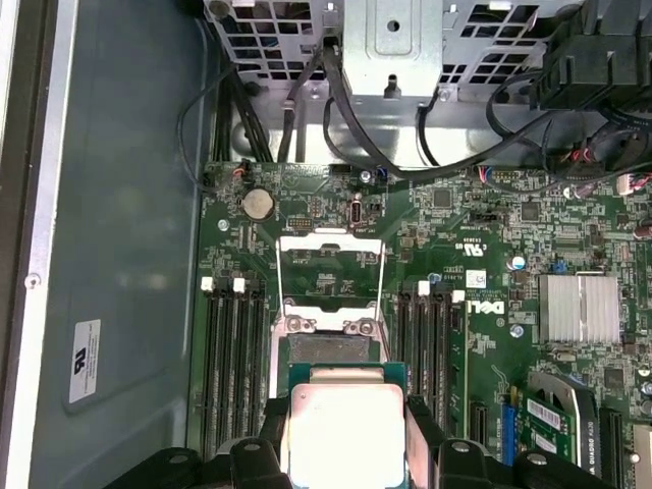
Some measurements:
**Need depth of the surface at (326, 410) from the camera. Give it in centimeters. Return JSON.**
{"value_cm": 14.3}

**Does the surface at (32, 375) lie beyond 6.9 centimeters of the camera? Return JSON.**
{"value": true}

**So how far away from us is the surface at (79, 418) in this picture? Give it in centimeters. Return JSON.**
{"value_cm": 15.6}

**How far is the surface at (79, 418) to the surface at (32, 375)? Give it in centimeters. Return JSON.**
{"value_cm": 4.9}

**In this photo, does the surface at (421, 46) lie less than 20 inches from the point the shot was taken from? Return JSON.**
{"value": true}

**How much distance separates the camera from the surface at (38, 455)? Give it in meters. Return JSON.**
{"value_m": 0.134}

